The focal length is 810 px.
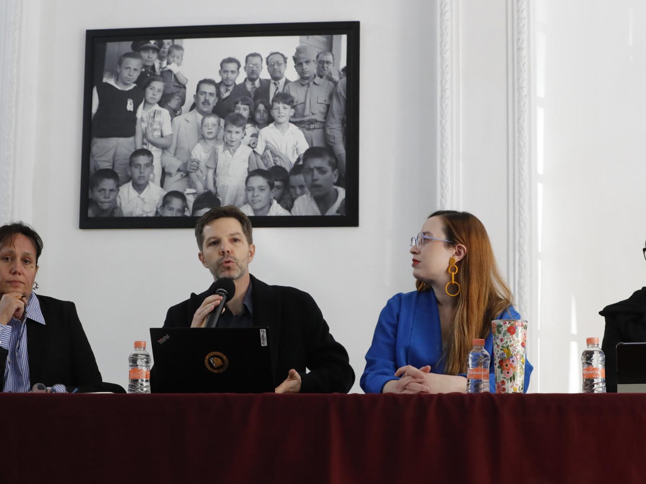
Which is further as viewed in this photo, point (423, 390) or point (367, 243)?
point (367, 243)

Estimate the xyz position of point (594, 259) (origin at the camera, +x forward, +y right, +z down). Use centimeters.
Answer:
(380, 129, 8)

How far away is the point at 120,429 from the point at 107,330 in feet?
7.60

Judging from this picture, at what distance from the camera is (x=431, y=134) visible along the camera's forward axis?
3.92 m

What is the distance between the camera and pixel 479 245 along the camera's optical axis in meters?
2.78

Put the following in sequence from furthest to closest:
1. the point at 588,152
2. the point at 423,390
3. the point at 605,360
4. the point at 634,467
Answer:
the point at 588,152 → the point at 605,360 → the point at 423,390 → the point at 634,467

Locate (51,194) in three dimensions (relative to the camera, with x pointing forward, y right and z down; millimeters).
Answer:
(4161, -1384, -241)

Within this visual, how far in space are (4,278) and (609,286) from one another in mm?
2644

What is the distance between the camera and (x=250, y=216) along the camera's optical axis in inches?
156

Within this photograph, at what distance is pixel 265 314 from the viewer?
9.75ft

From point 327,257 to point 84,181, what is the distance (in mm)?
1288

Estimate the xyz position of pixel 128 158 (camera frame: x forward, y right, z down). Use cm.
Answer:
(410, -98, -42)

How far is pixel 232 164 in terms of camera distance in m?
4.01

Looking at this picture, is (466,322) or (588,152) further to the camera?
(588,152)

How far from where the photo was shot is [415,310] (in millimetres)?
2827

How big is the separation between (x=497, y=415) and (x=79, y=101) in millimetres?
3147

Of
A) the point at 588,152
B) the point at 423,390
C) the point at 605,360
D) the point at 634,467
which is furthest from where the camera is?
the point at 588,152

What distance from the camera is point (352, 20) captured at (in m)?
4.04

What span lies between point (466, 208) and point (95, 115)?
6.34ft

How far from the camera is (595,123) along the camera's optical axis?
12.7 ft

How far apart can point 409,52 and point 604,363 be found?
202cm

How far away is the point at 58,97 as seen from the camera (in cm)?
421

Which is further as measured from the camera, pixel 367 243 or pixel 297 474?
pixel 367 243
